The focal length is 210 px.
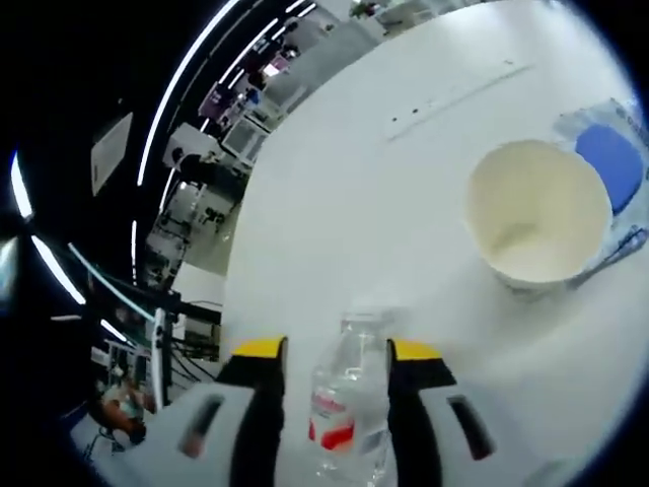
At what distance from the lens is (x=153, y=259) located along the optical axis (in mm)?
4034

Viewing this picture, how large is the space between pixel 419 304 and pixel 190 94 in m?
6.180

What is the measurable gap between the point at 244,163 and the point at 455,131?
2.618 m

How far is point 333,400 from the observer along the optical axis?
0.348 feet

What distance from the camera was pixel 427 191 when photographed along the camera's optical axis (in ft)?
0.606

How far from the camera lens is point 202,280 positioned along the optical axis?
1.533 metres

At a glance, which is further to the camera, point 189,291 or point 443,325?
point 189,291

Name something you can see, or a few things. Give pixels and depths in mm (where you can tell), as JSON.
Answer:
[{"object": "clear packet", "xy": [635, 211]}, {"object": "bottle", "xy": [345, 406], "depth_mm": 101}, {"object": "thin white strip", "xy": [456, 91], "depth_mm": 195}, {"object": "cream paper cup", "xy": [537, 218]}]

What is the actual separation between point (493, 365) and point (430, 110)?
0.287m

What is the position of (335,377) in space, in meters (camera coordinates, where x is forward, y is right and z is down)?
(0.119, 0.000, 0.085)

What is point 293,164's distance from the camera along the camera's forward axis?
0.437 m

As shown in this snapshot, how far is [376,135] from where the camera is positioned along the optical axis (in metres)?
0.273

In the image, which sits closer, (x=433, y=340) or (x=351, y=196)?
(x=433, y=340)

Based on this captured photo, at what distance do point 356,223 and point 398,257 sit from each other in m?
0.070

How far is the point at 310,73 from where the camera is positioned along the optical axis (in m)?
0.817

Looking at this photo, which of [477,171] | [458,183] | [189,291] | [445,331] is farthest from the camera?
[189,291]

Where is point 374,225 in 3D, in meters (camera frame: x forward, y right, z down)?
(0.215, 0.041, -0.021)

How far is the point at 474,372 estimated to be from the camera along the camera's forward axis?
3.99 inches
